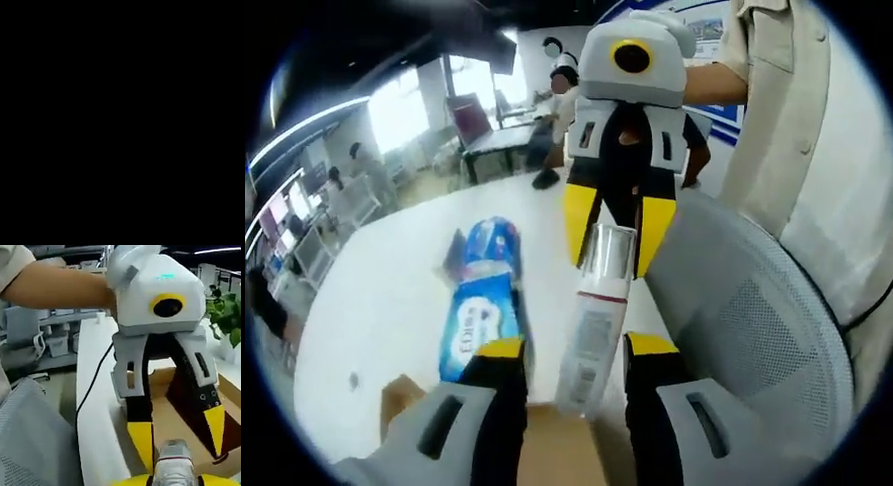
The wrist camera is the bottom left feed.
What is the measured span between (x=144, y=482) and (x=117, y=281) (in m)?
0.150

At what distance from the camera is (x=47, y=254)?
9.686 ft

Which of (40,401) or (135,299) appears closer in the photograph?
(135,299)

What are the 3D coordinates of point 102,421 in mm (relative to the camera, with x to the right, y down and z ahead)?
(-47, 130, 448)

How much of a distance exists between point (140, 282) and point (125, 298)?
0.81 inches

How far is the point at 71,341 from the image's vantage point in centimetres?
280.1

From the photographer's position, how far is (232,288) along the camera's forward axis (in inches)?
206.90

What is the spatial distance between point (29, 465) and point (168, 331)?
0.892 ft

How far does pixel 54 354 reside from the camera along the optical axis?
8.634 feet

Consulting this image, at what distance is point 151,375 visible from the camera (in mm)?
474

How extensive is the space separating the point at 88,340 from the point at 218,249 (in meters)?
5.809

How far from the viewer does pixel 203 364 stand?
0.561 feet

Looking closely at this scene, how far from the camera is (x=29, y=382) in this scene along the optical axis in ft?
1.115

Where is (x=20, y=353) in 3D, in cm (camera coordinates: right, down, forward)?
(-114.0, -16.6, 194.9)

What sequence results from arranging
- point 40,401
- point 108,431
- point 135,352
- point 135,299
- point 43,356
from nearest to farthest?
point 135,299
point 135,352
point 40,401
point 108,431
point 43,356

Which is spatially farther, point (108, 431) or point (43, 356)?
point (43, 356)

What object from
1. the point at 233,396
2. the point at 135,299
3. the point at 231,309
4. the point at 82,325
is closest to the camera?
the point at 135,299

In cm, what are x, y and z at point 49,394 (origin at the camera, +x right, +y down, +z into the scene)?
(-82.5, 29.7, 207.5)

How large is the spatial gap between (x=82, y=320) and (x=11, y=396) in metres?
1.468

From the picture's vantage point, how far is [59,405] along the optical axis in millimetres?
1872

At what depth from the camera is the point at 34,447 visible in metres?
0.277

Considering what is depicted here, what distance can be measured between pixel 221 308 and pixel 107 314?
1681 millimetres
